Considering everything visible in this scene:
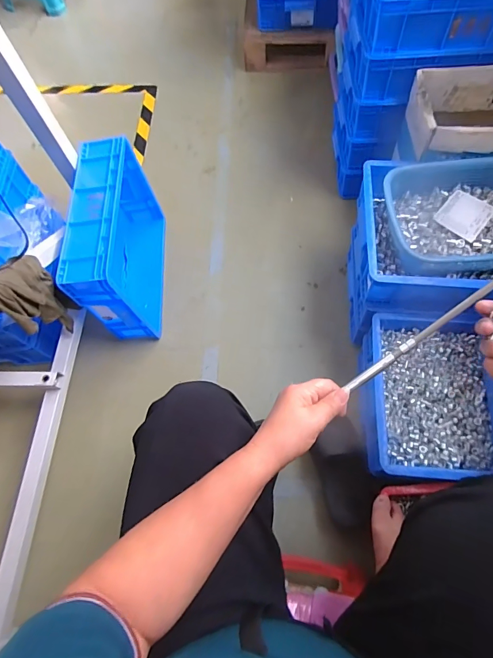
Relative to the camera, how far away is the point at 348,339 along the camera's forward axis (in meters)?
0.954

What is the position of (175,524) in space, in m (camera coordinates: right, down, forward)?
(-0.066, 0.187, 0.369)

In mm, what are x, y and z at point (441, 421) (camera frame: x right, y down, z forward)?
(371, 173, 685)

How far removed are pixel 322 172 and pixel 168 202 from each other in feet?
1.640

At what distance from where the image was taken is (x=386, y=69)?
0.796m

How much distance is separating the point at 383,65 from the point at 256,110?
64.3 cm

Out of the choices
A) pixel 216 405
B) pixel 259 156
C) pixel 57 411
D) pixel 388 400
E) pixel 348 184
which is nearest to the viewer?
pixel 216 405

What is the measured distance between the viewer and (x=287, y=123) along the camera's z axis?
129.4cm

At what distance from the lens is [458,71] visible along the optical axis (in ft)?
2.538

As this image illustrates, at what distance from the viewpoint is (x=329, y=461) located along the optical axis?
0.750m

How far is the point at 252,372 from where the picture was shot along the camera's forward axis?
926mm

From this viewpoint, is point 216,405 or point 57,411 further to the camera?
point 57,411

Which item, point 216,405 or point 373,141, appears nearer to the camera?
point 216,405

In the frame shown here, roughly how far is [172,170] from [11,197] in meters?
0.514

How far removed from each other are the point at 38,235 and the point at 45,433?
446 millimetres

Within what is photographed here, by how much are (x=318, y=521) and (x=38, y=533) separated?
57.4cm

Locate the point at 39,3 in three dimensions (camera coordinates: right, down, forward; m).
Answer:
(-0.882, -1.404, 1.638)

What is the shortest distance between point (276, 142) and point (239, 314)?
67.4cm

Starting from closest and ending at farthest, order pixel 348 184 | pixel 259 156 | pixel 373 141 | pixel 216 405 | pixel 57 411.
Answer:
pixel 216 405, pixel 57 411, pixel 373 141, pixel 348 184, pixel 259 156

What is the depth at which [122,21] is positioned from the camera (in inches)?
65.50

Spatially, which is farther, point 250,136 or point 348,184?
point 250,136

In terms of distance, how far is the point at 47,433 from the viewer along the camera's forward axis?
788mm

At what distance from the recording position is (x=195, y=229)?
1.119 meters
